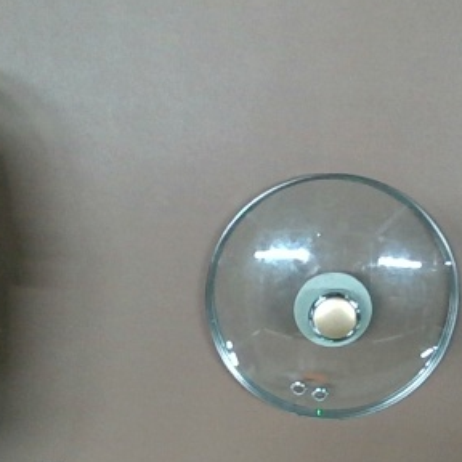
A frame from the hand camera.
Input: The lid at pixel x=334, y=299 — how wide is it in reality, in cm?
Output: 24.0
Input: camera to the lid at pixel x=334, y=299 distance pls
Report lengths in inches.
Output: 21.4
